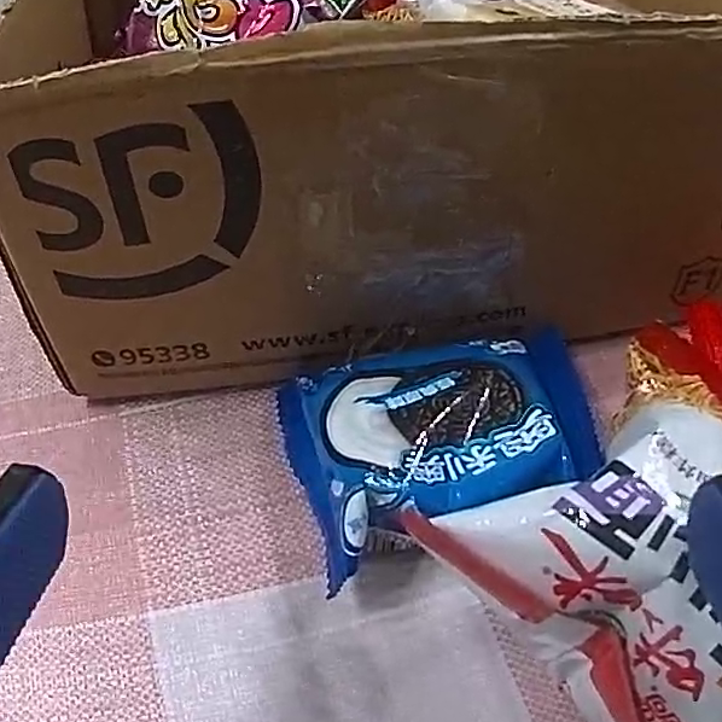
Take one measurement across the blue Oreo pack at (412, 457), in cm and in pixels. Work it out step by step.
Real size ≈ 6.8 cm
Opposite edges: (305, 490), (587, 404)
Apparent size = sqrt((587 - 305)^2 + (490 - 404)^2) = 295 px
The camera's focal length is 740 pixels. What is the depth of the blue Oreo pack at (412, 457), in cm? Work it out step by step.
Distance from the camera = focal length * real size / apparent size = 740 * 6.8 / 295 = 17.1 cm
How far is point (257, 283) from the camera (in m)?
0.17
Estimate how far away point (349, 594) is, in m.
0.16
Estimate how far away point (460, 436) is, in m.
0.16
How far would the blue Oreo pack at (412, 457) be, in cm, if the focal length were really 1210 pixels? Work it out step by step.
Distance from the camera = focal length * real size / apparent size = 1210 * 6.8 / 295 = 27.9 cm
